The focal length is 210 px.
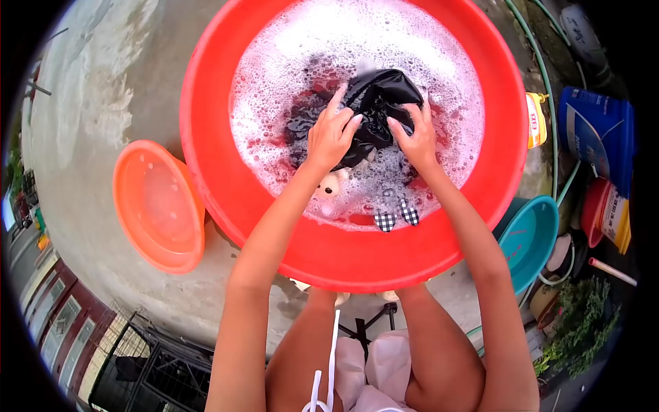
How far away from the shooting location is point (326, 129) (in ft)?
1.06

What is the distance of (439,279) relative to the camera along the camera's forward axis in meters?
0.57

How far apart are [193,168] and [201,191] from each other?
0.04 meters

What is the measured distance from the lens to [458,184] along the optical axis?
376 millimetres

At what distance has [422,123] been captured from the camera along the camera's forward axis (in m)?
0.31

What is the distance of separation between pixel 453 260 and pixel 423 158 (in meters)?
0.19

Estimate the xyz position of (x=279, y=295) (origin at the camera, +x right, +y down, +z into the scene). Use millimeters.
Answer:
(-147, 293, 617)

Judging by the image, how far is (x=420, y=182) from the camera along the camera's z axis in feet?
1.26

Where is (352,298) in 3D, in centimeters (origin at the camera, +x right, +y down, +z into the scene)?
(8.2, 28.2, 58.4)

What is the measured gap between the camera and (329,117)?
0.32 metres

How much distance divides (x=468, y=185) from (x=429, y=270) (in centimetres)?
18.6

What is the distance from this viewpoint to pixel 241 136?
35.6cm

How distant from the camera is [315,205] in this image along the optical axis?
0.44 metres

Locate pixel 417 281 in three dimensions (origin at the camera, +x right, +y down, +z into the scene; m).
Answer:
(0.165, 0.138, 0.334)

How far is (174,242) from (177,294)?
41.3 centimetres

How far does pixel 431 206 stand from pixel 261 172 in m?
0.36

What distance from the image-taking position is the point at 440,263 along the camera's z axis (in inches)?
12.95

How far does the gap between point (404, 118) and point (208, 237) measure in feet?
2.00
